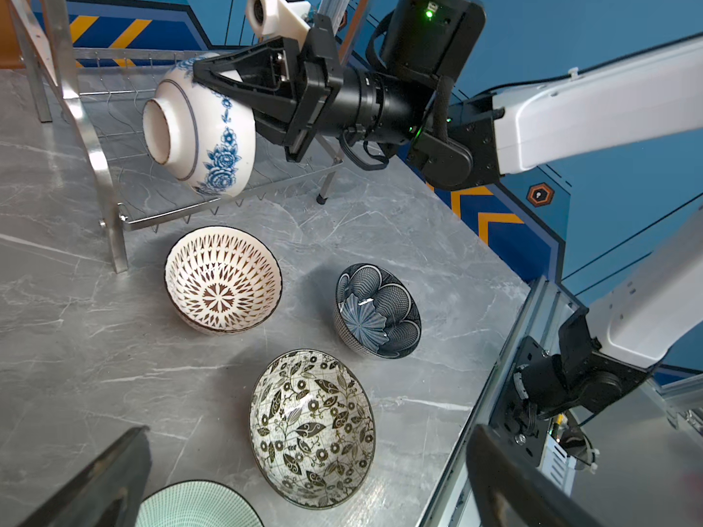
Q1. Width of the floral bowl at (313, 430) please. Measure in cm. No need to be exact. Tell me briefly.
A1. Side to side, the width of the floral bowl at (313, 430) is about 11cm.

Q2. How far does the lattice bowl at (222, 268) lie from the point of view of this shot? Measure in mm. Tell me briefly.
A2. The estimated depth of the lattice bowl at (222, 268) from the camera is 368mm.

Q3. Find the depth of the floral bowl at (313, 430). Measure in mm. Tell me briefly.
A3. The camera sees the floral bowl at (313, 430) at a depth of 318mm.

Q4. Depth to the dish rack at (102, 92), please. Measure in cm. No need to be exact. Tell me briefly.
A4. Measured from the camera, the dish rack at (102, 92) is 48cm away.

